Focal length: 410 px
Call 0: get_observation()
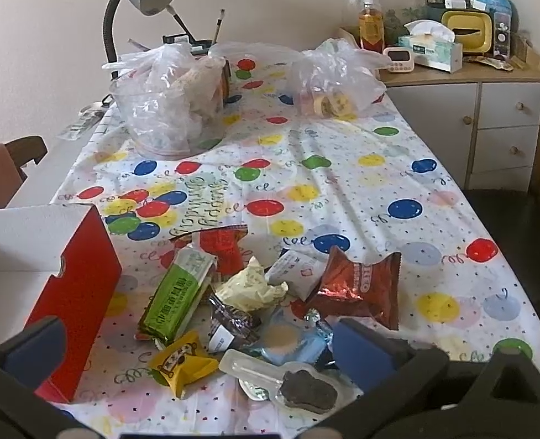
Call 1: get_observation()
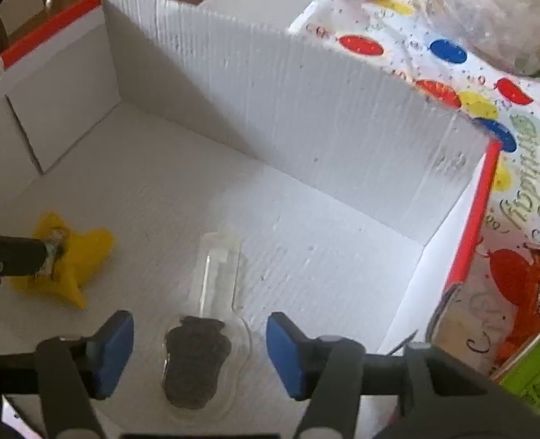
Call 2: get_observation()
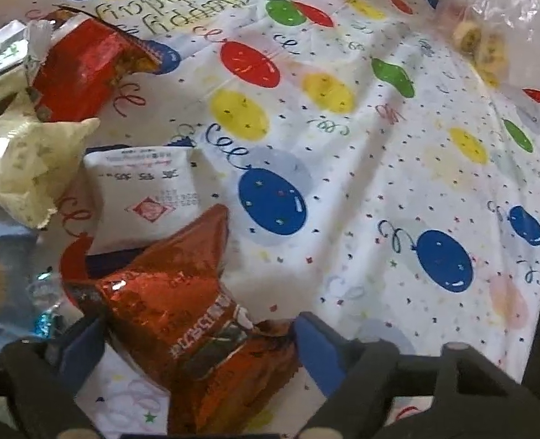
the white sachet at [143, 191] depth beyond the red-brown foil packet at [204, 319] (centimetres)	6.2
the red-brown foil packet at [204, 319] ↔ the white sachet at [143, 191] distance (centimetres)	8.6
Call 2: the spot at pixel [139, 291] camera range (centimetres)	12.8
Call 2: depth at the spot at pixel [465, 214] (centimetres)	28.1
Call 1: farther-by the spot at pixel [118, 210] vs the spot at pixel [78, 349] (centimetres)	17.3
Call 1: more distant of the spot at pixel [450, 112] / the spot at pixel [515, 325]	spot at pixel [515, 325]
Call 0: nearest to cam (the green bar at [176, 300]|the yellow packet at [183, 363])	yellow packet
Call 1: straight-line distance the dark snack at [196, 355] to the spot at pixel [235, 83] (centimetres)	16.2
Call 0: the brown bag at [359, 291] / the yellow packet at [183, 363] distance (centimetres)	17.3
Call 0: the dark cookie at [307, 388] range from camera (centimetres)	32.6
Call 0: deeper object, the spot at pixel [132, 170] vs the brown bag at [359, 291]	spot at pixel [132, 170]
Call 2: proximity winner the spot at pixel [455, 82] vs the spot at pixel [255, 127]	spot at pixel [255, 127]
